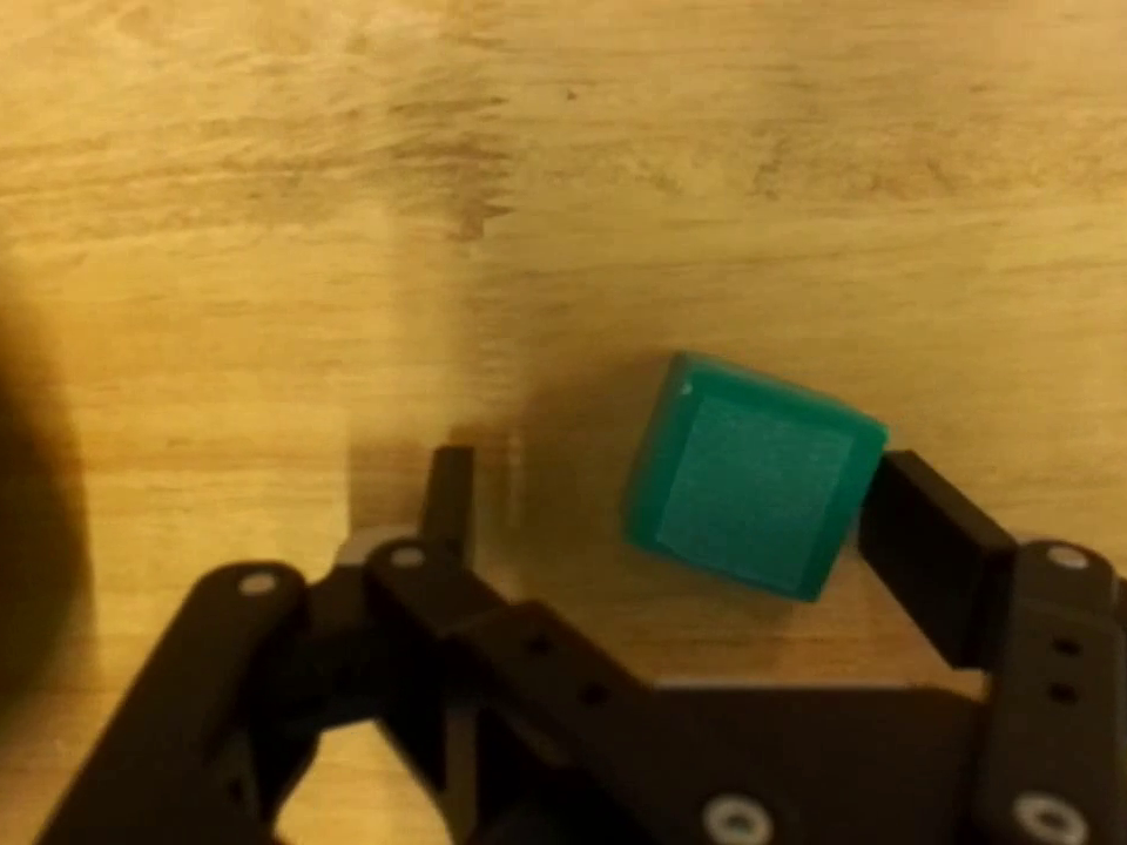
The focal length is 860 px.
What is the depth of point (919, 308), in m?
0.150
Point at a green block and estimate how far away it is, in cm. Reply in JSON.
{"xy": [754, 484], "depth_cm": 13.5}
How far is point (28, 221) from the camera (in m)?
0.162
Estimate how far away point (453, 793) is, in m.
0.103
